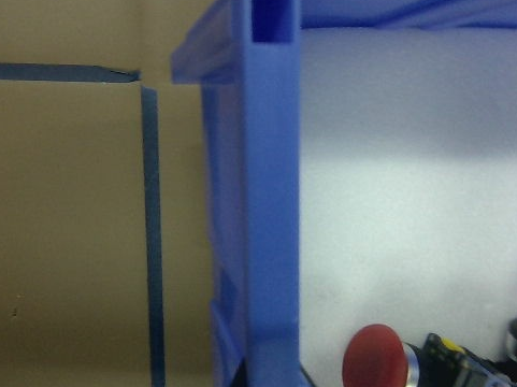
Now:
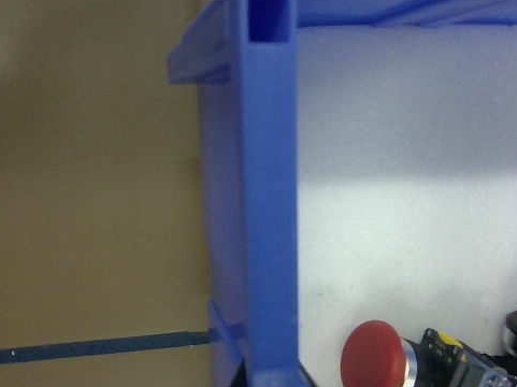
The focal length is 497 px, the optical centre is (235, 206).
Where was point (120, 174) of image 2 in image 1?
out of view
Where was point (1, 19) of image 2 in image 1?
out of view
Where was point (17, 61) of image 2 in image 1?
out of view
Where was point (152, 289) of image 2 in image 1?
[64, 8]
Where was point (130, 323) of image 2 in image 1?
[39, 43]
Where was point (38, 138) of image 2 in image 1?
out of view
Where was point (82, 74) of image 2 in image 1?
out of view
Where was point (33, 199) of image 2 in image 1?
out of view
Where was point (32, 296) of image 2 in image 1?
out of view
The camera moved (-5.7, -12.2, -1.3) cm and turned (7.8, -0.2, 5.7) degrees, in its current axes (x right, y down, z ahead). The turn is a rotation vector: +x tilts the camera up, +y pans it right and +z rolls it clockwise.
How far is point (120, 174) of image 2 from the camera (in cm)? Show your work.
Same point in image 1: out of view, so can't triangulate
Estimated depth ≈ 31.8 cm
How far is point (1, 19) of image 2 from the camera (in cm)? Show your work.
Same point in image 1: out of view, so can't triangulate
Estimated depth ≈ 30.3 cm
